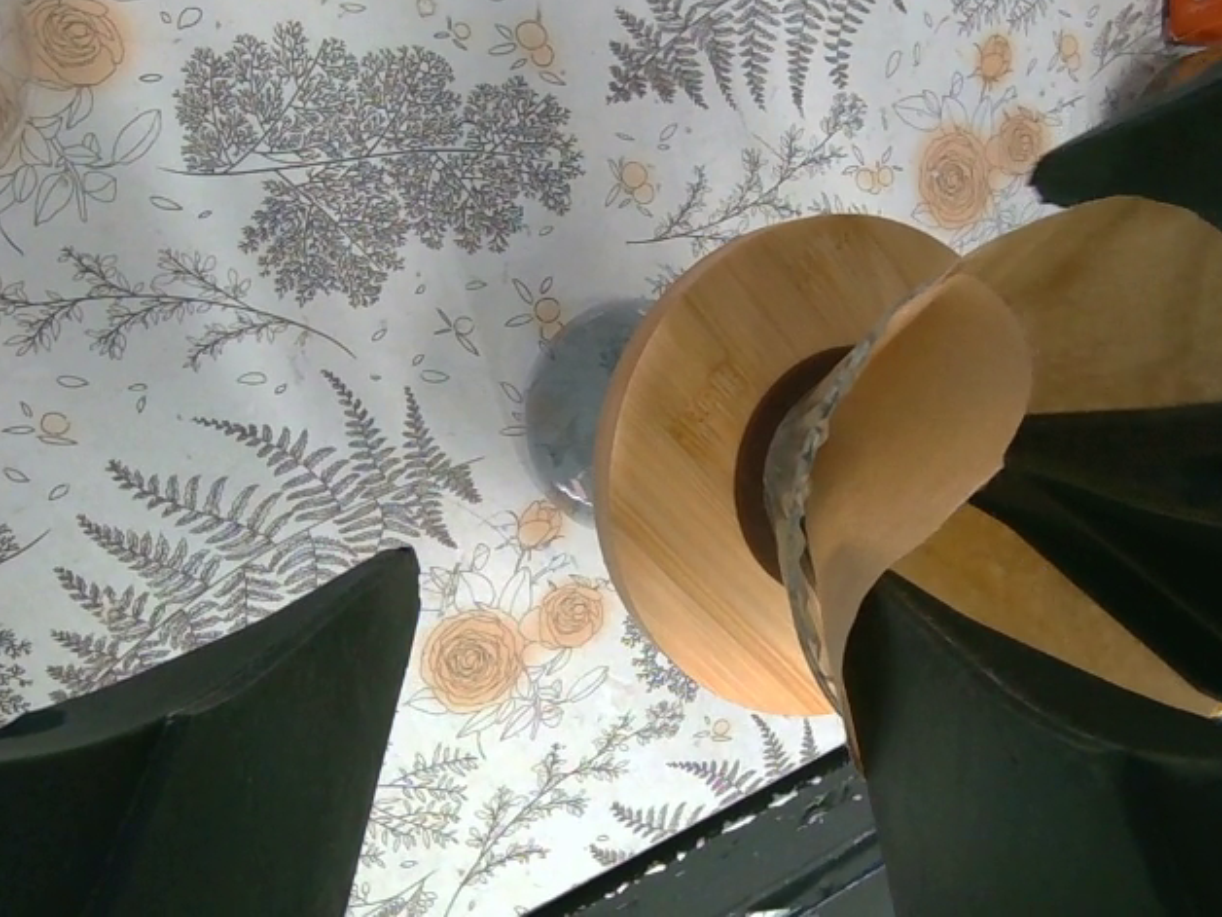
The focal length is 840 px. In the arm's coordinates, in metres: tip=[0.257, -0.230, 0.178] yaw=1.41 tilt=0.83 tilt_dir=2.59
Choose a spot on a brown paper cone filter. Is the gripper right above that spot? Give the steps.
Brown paper cone filter: at (1106, 312)
Spot straight below the gripper: (452, 459)
Offset right in the picture ≈ 0.066 m
Offset up in the picture ≈ 0.043 m
Picture right, in the arm's axes = (cos(yaw), sin(yaw)) = (cos(1.41), sin(1.41)) = (0.160, 0.987)
Picture up, in the arm's axes = (-sin(yaw), cos(yaw)) = (-0.987, 0.160)
Move = offset right · picture right + offset up · picture up = 0.066 · (0.160, 0.987) + 0.043 · (-0.987, 0.160) = (-0.032, 0.072) m
Target = tip + move = (0.257, -0.230) + (-0.032, 0.072) = (0.225, -0.158) m
Length of the move = √((-0.032)² + 0.072²) = 0.079 m
Lined up (within 0.02 m)? 0.079 ≥ 0.02, so no
